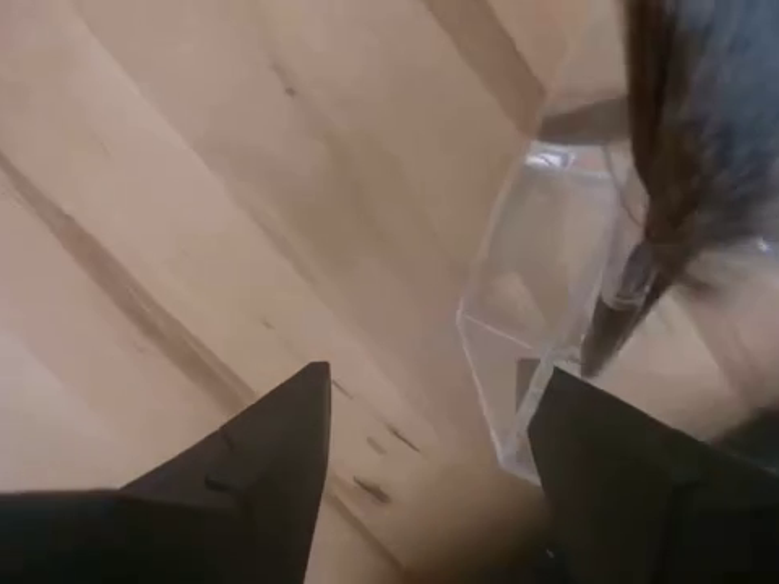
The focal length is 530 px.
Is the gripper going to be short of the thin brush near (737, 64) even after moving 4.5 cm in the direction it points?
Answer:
yes
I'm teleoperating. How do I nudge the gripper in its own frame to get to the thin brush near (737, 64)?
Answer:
8.9 cm right / 6.5 cm up / 6.4 cm forward
